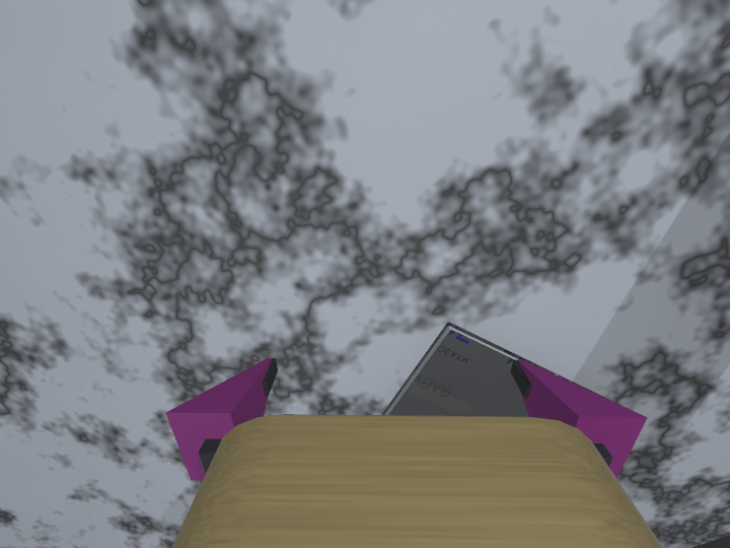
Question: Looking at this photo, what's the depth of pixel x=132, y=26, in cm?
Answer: 15.3 cm

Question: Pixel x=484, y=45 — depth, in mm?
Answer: 151 mm

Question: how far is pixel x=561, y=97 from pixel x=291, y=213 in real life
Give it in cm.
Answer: 14.7 cm

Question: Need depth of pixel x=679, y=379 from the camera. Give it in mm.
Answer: 218 mm

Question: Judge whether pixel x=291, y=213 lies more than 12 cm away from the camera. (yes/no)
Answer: Yes

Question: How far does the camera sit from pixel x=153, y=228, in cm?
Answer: 19.1 cm

